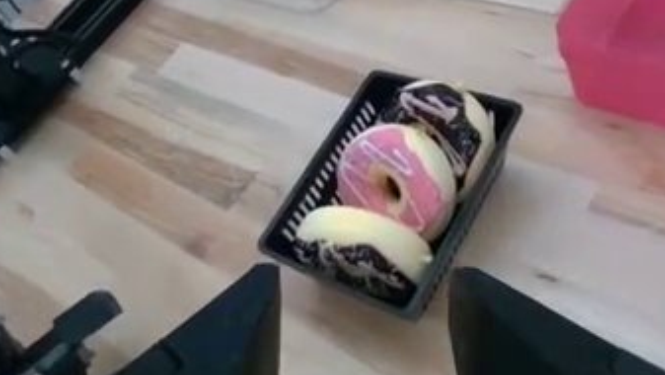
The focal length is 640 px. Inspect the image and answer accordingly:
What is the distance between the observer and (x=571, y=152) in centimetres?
43.8

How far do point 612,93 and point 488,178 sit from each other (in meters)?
0.104

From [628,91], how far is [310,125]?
235mm

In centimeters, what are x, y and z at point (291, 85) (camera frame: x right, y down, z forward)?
(-3.7, -8.8, 55.9)

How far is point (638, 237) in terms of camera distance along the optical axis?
0.393 meters

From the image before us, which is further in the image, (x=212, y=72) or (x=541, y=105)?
(x=212, y=72)

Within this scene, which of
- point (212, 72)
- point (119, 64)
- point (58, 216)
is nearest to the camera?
point (58, 216)

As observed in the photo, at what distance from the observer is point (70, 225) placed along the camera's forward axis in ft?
1.815

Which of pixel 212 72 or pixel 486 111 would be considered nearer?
pixel 486 111

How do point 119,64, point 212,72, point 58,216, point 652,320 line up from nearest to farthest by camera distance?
point 652,320, point 58,216, point 212,72, point 119,64

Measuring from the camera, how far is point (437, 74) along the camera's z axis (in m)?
0.513

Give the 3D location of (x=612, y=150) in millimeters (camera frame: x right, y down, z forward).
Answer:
(184, -24, 429)

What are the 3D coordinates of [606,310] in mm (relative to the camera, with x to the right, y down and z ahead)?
(157, 71, 374)

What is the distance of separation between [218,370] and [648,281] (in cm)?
36.5

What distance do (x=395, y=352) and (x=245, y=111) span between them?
25.9 centimetres

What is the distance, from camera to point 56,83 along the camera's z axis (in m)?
0.651

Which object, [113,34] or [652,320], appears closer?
[652,320]

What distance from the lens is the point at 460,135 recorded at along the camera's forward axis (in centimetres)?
39.7

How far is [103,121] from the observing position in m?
0.617

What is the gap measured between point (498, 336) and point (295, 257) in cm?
31.8

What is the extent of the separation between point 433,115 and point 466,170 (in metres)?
0.040

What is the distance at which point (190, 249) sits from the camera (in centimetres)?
49.6

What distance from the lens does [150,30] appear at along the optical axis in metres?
0.674
